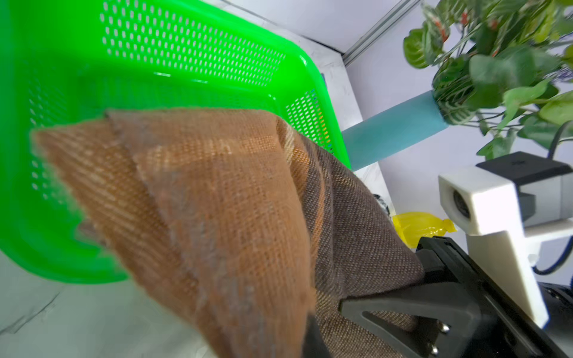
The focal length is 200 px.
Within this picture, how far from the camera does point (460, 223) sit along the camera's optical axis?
143 millimetres

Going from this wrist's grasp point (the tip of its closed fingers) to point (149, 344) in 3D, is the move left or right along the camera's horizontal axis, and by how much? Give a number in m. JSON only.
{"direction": "left", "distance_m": 0.136}

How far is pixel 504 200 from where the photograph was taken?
11.7 centimetres

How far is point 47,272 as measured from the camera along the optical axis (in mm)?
125

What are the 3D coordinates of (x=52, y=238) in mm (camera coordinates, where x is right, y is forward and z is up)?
(-156, 135, -39)

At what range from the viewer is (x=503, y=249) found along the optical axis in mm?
126

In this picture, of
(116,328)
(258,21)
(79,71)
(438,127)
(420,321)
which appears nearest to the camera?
(420,321)

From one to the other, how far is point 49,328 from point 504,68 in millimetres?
501

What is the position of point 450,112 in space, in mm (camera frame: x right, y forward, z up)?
(278, 334, 99)

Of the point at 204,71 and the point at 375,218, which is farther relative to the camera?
the point at 204,71

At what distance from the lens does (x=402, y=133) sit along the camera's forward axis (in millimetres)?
395

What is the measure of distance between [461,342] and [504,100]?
221 millimetres

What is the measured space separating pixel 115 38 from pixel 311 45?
0.491m

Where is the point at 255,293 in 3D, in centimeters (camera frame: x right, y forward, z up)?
(-0.8, 5.5, -3.0)

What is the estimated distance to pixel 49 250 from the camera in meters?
0.130

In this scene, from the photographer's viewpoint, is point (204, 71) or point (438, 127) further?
point (438, 127)

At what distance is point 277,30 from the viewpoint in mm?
494

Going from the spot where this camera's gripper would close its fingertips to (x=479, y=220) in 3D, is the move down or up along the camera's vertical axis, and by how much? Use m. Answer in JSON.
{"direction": "up", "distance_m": 0.025}

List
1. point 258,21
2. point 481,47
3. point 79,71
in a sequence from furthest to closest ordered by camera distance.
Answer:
point 258,21 → point 481,47 → point 79,71

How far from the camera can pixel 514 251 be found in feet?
0.388

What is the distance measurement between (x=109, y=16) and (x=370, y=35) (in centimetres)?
66.9

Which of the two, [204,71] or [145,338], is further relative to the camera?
[204,71]

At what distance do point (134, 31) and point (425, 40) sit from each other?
1.250 ft

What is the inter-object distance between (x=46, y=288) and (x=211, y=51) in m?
0.296

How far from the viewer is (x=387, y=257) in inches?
5.74

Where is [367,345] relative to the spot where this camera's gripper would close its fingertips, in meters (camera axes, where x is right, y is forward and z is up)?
(0.061, 0.051, -0.065)

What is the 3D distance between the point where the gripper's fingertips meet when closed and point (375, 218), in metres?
0.094
